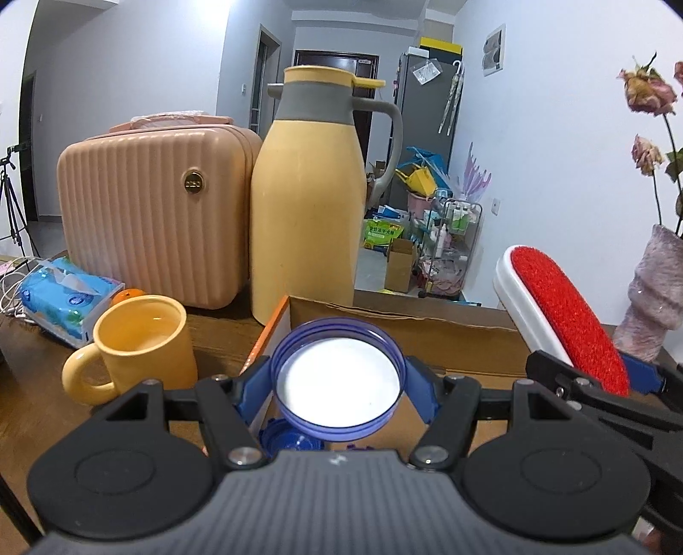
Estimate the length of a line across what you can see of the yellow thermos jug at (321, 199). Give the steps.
Physical span: about 13.6 cm
Edge pixels: (250, 187), (366, 207)
Apparent span = sqrt((366 - 250)^2 + (207 - 187)^2) = 118 px
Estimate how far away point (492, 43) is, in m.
1.50
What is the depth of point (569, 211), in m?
0.94
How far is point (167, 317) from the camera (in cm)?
29.3
